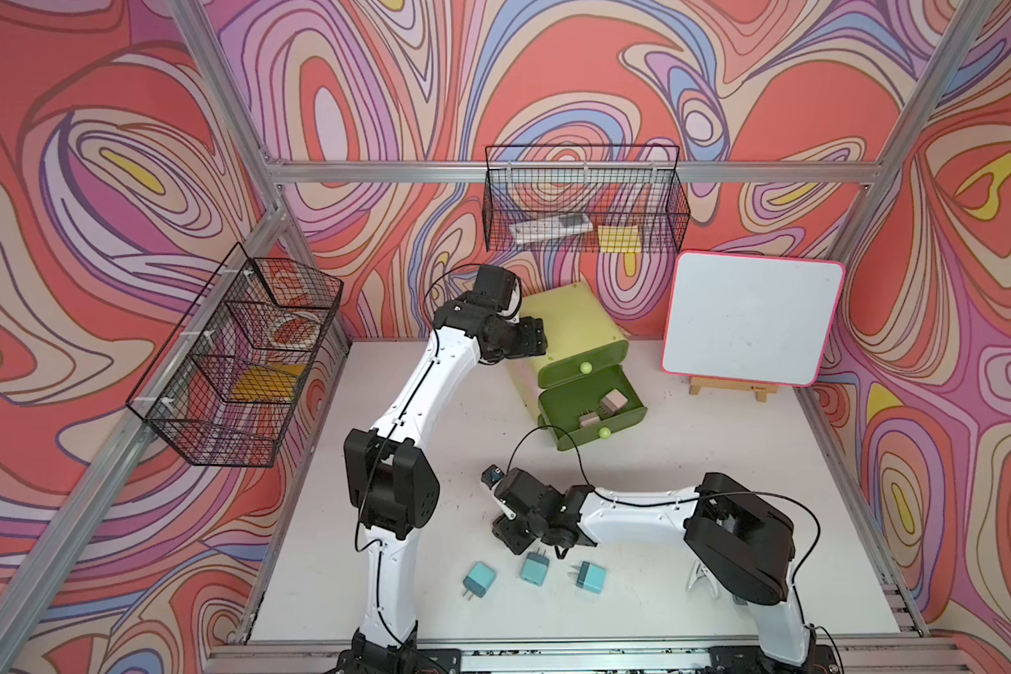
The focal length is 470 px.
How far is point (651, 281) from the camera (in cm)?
113.9
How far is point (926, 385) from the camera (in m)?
0.820
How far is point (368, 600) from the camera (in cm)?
62.5
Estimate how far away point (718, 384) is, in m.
1.077
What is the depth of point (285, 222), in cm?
95.2
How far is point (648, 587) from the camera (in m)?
0.836
